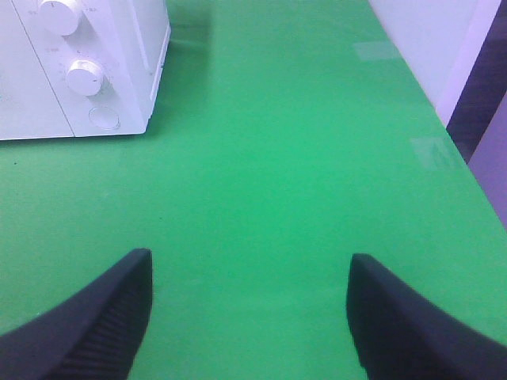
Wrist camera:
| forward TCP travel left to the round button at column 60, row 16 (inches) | 12 |
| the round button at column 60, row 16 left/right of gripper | left |
